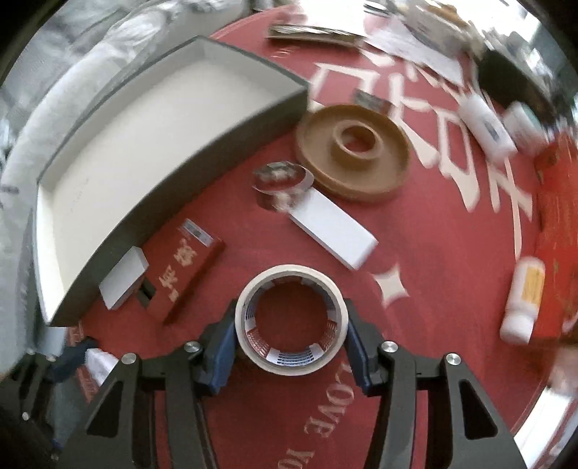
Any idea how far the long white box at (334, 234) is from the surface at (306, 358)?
Approx. 69 mm
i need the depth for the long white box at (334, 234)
Approx. 126 mm
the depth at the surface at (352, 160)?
Approx. 134 mm
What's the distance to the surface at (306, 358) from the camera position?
Approx. 97 mm
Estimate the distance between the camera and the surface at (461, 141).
Approx. 154 mm
